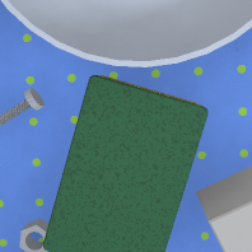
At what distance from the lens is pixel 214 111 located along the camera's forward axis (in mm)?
204

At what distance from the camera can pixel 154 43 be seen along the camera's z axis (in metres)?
0.17

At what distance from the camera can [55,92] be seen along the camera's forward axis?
8.23 inches

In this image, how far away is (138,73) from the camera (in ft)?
0.67

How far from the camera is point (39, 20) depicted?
0.16m

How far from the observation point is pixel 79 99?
209 mm
